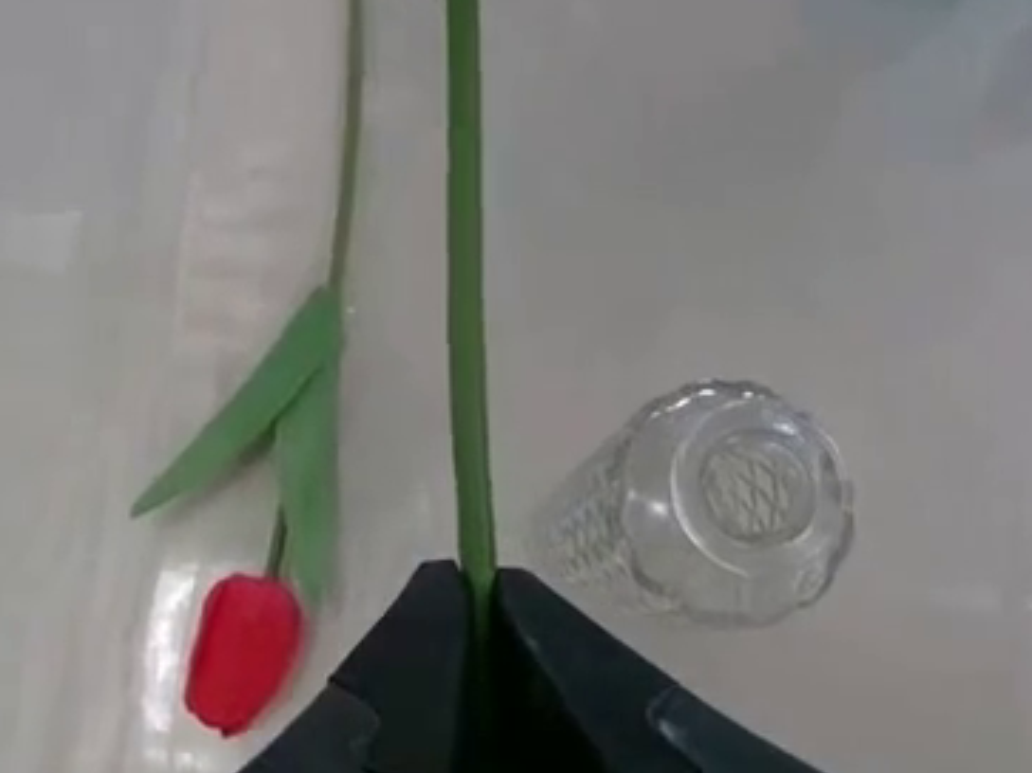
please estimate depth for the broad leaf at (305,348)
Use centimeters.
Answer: 31.1 cm
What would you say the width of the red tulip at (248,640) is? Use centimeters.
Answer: 2.9 cm
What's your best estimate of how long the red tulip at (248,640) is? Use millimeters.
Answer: 47 mm
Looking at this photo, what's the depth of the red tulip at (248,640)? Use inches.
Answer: 10.8 in
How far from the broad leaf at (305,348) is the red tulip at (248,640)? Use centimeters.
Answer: 9.9 cm
